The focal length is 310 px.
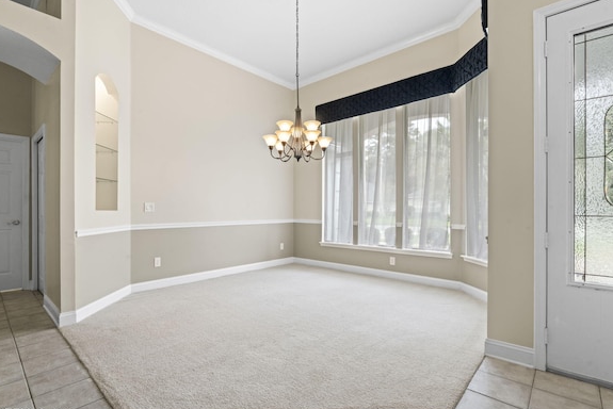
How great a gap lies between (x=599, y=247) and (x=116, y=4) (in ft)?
16.8

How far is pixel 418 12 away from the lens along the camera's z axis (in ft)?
12.9

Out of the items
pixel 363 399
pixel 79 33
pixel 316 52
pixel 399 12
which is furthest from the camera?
pixel 316 52

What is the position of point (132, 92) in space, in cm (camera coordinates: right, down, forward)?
(-224, -145, 388)

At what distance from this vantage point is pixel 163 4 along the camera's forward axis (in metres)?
3.66

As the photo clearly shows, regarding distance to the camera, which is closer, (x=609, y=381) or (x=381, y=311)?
(x=609, y=381)

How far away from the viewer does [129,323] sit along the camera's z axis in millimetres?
2898

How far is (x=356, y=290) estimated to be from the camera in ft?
13.7

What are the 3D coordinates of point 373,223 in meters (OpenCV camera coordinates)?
(1.08, 0.30, 5.06)

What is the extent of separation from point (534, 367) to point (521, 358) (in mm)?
82

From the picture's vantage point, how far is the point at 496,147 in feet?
7.73

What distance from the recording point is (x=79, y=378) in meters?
1.96

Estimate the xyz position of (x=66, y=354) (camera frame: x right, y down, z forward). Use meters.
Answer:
(-1.85, 1.16, 2.29)

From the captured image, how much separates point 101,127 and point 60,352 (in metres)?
2.53

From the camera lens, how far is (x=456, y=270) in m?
4.24

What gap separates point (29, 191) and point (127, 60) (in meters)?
2.36

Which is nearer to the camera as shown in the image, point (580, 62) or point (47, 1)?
point (580, 62)

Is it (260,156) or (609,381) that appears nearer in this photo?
(609,381)

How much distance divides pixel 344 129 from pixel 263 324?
369 cm

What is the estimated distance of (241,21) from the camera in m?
4.04

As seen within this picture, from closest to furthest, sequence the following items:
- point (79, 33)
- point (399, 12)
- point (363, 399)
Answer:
point (363, 399), point (79, 33), point (399, 12)

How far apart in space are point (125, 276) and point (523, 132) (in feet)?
14.2

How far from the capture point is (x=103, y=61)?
3399 mm
